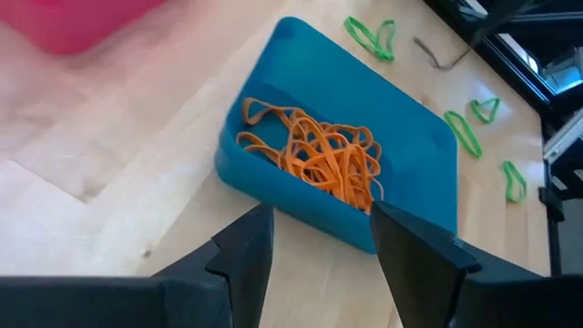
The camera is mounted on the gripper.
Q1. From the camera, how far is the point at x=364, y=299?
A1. 0.239 m

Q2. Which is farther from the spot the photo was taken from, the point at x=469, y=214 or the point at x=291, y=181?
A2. the point at x=469, y=214

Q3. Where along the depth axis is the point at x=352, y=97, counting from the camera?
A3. 0.265 m

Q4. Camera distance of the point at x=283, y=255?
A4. 0.220 m

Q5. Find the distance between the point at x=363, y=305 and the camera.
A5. 0.236 m

